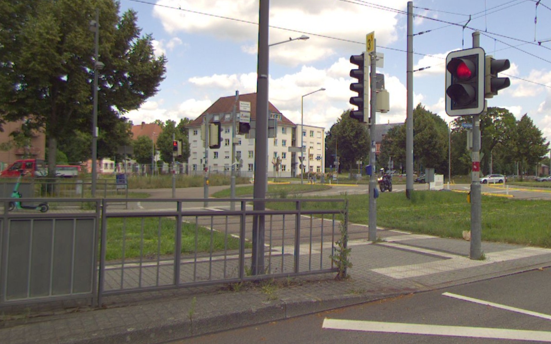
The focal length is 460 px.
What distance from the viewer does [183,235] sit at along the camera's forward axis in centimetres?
938

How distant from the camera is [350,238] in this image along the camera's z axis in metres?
9.02

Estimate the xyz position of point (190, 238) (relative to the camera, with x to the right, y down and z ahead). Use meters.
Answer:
(-1.58, 1.21, 9.01)

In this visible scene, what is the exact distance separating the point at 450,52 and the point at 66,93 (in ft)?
79.4

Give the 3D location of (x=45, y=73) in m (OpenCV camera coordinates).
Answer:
(-11.03, -4.60, 23.40)

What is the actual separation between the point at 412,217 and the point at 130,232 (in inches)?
294

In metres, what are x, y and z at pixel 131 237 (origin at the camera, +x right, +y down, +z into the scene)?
(-2.79, 1.24, 9.43)

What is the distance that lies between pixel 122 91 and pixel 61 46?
161 inches

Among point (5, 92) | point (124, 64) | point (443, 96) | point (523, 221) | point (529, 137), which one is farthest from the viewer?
point (529, 137)

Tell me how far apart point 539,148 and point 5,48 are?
76051 millimetres

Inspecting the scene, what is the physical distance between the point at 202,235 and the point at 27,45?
17677mm

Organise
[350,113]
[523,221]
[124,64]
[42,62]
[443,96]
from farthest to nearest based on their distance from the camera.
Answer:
[124,64] > [42,62] > [523,221] > [350,113] > [443,96]

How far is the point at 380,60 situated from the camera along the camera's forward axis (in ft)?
32.0

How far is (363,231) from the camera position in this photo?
1019 centimetres

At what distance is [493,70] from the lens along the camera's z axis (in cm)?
700

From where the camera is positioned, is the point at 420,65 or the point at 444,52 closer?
the point at 444,52

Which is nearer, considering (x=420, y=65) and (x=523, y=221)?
(x=523, y=221)

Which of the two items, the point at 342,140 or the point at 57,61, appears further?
the point at 342,140

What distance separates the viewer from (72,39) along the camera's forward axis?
22718 millimetres

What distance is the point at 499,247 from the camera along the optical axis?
7.71m

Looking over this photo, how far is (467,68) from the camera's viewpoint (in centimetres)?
681

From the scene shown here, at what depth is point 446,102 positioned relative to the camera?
7.14m

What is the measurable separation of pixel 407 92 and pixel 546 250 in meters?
14.1
